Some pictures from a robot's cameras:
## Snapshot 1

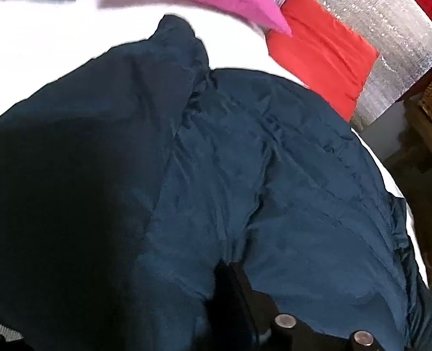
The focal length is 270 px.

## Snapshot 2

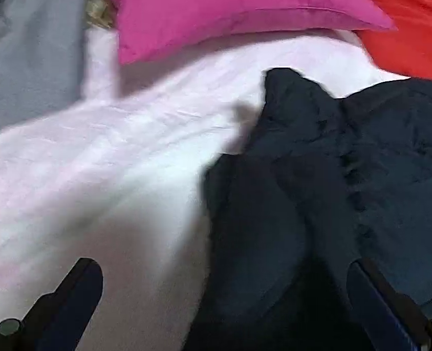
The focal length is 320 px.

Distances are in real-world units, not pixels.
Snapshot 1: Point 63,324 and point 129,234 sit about 1.6 in from each other.
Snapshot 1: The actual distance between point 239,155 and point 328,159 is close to 4.2 in.
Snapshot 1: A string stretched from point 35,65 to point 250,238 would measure 10.1 in.
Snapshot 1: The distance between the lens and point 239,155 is 6.9 in.
